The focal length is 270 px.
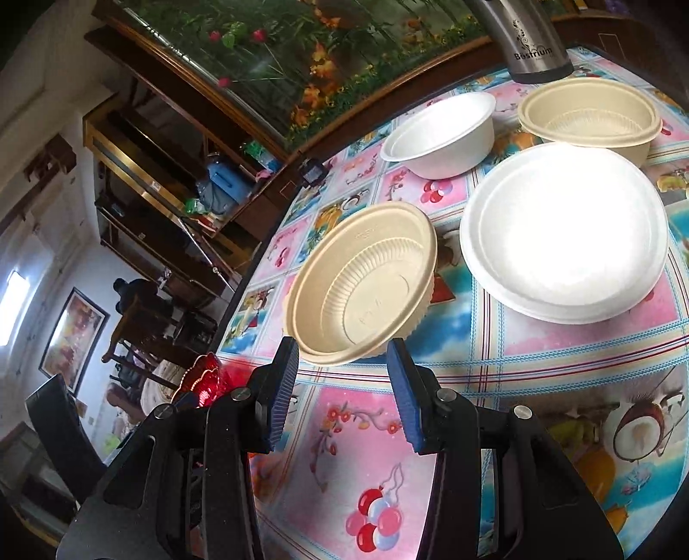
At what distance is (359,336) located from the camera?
0.217 metres

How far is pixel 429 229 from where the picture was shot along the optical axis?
165 mm

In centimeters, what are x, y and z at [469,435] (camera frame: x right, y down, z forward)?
(3.4, 4.0, 5.5)

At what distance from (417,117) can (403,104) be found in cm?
90.5

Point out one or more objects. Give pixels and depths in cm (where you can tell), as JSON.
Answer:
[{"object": "white bowl", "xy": [444, 134]}, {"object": "white plate", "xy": [564, 233], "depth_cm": 12.9}, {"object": "beige ribbed bowl", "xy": [366, 284], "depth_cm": 25.0}]

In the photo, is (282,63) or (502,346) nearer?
(502,346)

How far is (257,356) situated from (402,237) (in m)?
0.230

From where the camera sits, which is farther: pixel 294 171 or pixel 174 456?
pixel 294 171

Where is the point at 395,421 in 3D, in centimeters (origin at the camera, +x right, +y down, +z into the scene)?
(3.5, 8.9, 15.0)

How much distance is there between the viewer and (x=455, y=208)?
8.76 inches

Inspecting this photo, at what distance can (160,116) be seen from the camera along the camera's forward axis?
241.1cm

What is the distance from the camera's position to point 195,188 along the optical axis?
1927 mm

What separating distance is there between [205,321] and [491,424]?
4.360 feet

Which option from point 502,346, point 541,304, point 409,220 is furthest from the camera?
point 409,220

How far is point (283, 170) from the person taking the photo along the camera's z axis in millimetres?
1426

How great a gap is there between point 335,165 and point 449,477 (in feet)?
2.029

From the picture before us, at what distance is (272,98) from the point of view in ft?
3.801

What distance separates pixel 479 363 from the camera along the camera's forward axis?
0.136 metres
